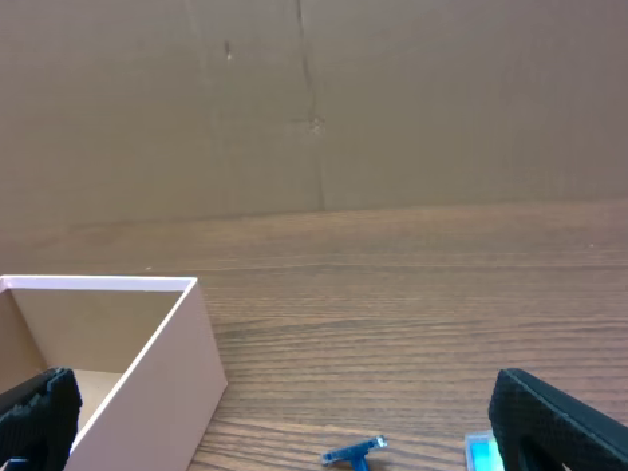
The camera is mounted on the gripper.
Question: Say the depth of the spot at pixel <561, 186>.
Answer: approx. 58.3 cm

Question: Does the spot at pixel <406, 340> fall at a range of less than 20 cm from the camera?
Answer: no

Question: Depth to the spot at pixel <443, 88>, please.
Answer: approx. 54.5 cm

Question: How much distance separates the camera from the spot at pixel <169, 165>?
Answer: approx. 63.7 cm

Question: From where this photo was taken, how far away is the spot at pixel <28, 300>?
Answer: approx. 34.5 cm

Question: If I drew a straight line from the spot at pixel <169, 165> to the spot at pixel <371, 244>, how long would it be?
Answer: approx. 32.4 cm

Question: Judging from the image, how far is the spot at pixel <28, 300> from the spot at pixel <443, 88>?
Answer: approx. 50.3 cm

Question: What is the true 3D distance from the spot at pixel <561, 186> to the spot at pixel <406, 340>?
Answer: approx. 35.0 cm

